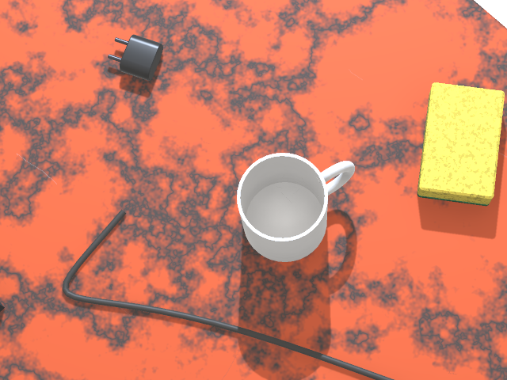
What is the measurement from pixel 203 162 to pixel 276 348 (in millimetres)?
199

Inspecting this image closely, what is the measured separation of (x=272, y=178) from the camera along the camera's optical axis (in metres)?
1.23

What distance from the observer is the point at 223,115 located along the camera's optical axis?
127.5cm

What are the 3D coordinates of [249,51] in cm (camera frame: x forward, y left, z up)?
(129.0, 0.4, 14.1)

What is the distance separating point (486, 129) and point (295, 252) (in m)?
0.22

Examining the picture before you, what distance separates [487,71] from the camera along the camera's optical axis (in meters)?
1.27

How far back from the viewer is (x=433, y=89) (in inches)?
48.68

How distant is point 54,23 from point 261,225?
0.30m

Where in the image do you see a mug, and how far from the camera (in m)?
(287, 204), 1.247 m

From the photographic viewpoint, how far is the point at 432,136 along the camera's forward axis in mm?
1225

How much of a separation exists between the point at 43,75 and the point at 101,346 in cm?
28.3

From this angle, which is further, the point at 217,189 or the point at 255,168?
the point at 217,189

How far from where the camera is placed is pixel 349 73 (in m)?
1.28

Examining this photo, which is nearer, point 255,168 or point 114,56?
point 255,168

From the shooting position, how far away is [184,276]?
4.064 ft

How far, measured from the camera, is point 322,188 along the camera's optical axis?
46.09 inches

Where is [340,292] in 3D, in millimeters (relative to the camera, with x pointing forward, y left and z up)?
(1228, -84, -99)
